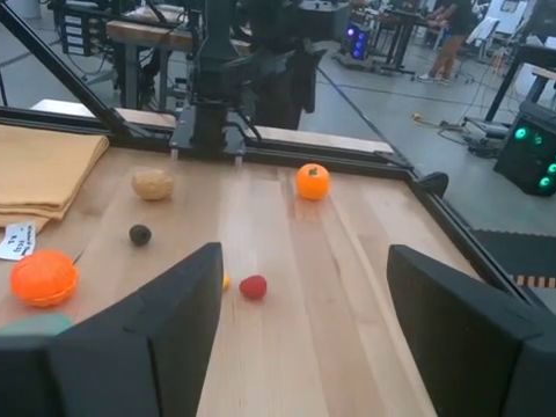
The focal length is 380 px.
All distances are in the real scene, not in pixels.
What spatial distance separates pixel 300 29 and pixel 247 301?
0.30m

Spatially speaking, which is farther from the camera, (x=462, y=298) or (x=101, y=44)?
(x=101, y=44)

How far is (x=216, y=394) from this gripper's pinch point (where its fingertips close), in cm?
22.3

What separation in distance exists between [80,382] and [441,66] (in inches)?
235.81

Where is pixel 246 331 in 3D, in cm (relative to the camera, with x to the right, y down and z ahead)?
(-3.0, 11.3, 34.3)

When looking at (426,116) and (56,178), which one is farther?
(426,116)

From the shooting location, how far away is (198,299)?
0.08m

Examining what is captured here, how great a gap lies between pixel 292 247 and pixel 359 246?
0.308 feet

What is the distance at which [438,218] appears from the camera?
0.58 m

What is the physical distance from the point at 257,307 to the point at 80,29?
6.032 feet

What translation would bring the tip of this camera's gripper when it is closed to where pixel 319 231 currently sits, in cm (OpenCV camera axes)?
(4.8, 1.3, 39.8)

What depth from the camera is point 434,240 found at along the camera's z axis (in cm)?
54.1

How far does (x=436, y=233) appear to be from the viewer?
0.56 meters

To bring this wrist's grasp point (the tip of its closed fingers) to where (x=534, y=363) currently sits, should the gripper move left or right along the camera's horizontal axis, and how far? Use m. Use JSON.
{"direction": "right", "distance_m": 0.030}

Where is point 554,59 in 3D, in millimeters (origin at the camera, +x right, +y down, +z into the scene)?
(2541, -1370, 3469)

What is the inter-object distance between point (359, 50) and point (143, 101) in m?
4.26

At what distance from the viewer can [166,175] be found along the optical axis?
49.4 centimetres

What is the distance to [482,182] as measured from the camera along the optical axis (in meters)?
3.09

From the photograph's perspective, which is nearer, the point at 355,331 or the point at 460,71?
the point at 355,331

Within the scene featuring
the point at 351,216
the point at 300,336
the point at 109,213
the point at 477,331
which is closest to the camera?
the point at 477,331

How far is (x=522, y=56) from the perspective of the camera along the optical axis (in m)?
3.60

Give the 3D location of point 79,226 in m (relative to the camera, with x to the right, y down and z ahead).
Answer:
(-0.230, 0.021, 0.422)

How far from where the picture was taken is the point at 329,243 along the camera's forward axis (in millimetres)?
486

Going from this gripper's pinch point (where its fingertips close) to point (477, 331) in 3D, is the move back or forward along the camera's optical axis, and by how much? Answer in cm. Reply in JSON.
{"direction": "back", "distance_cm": 4.3}

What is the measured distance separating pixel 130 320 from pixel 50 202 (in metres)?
0.42

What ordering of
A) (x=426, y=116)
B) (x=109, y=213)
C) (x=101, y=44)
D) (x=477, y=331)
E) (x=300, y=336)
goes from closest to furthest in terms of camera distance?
(x=477, y=331), (x=300, y=336), (x=109, y=213), (x=101, y=44), (x=426, y=116)

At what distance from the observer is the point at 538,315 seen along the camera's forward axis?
6.6cm
